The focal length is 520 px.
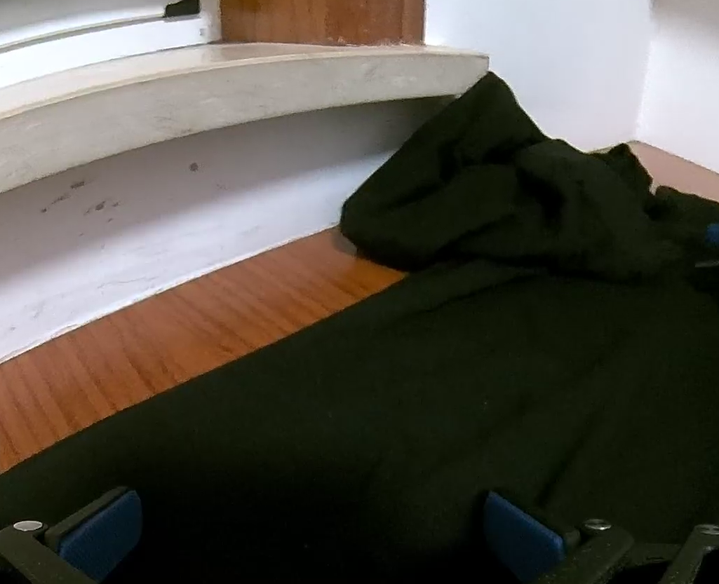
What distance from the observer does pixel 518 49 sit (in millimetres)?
412

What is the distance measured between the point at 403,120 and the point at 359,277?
0.400 ft

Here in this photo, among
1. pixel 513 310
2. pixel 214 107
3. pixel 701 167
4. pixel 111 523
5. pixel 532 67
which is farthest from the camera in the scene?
pixel 701 167

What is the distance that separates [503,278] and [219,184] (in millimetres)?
151

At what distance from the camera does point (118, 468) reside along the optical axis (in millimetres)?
142

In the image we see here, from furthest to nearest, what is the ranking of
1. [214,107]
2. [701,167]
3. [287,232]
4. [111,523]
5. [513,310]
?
[701,167], [287,232], [513,310], [214,107], [111,523]

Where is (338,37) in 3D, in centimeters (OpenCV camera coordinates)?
(-0.8, -13.6, 26.0)

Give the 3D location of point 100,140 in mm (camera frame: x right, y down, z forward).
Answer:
(-87, -55, 164)

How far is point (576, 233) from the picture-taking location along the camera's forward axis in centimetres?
28.5

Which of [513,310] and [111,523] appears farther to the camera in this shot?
[513,310]

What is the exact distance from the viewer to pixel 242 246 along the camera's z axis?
0.281 meters

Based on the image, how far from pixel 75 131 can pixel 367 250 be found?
0.173m

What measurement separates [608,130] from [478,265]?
47.9 cm

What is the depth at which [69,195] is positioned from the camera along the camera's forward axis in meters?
0.200

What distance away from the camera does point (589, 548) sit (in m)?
0.083

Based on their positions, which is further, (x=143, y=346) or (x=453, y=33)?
(x=453, y=33)

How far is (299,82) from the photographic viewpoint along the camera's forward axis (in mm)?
220

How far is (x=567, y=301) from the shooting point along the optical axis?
257mm

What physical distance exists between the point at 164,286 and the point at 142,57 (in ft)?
0.426

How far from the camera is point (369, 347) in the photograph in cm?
21.2

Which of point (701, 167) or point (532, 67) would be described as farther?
point (701, 167)

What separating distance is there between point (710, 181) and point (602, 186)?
44.4 centimetres

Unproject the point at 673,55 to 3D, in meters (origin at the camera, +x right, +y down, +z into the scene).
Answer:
(0.459, -0.361, 0.624)
